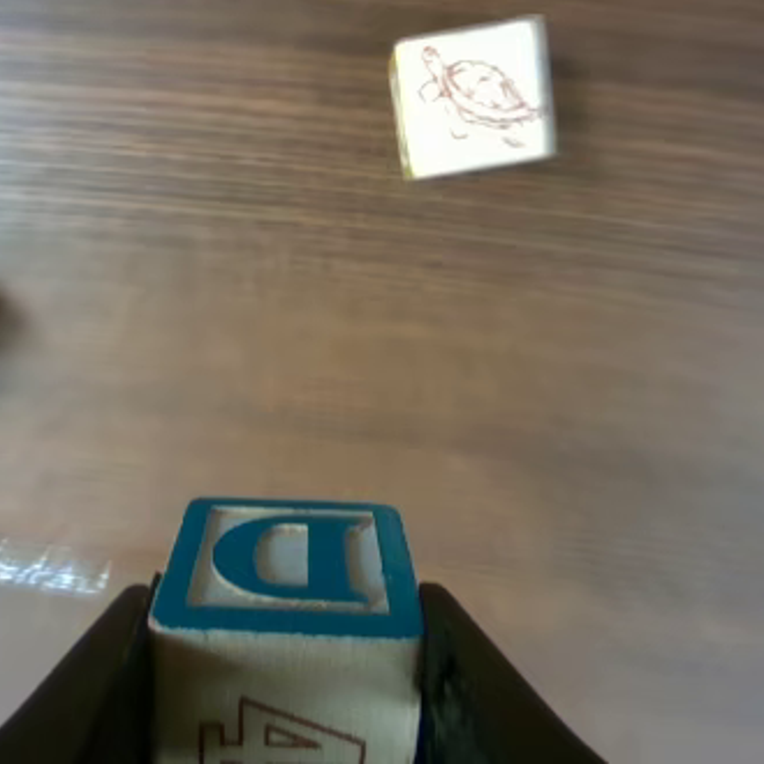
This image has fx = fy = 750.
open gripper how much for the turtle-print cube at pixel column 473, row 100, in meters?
Approximately 0.036 m.
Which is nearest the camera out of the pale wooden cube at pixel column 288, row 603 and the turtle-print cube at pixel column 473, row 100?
Closer: the pale wooden cube
